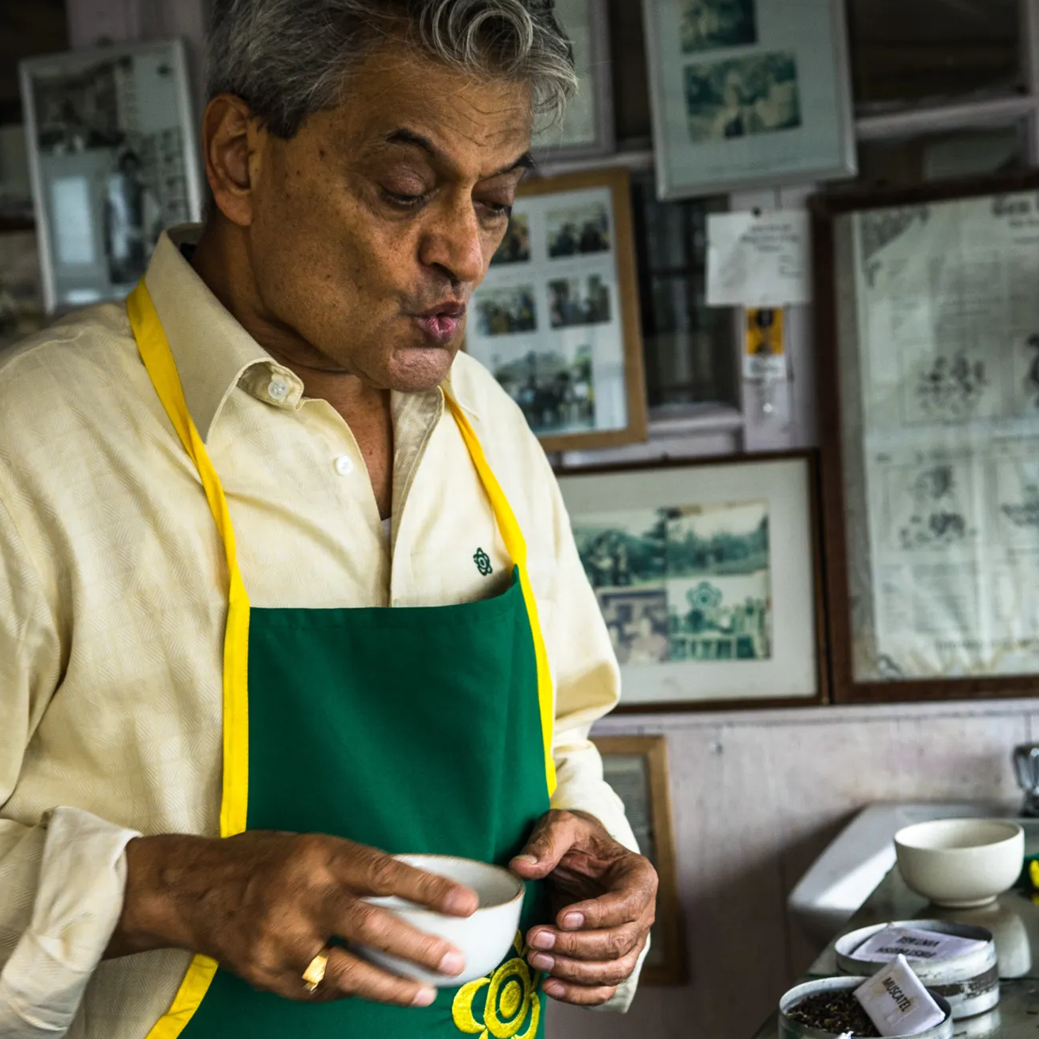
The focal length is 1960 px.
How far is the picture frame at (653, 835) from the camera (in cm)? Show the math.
Endpoints: (629, 735), (653, 986)
True span ~ 37.9 cm
Span in pixels = sqrt((653 - 629)**2 + (986 - 735)**2) = 252 px
Distance from the camera = focal length * true span / span in pixels = 1960 * 37.9 / 252 = 294.8 cm
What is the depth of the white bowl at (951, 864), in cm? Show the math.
Endpoints: (896, 863), (1021, 863)
True span ~ 13.2 cm
Span in pixels = 1021 - 896 = 125 px
Distance from the camera = focal length * true span / span in pixels = 1960 * 13.2 / 125 = 207.0 cm
